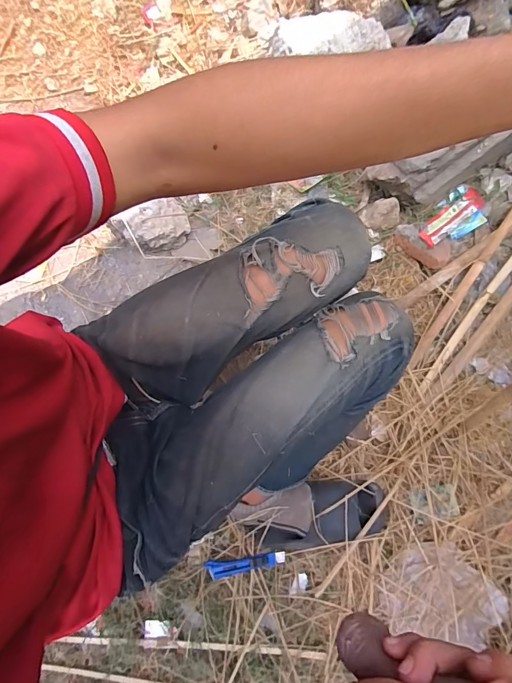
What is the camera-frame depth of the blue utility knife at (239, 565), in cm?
74.0
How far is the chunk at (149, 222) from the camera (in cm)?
92.8
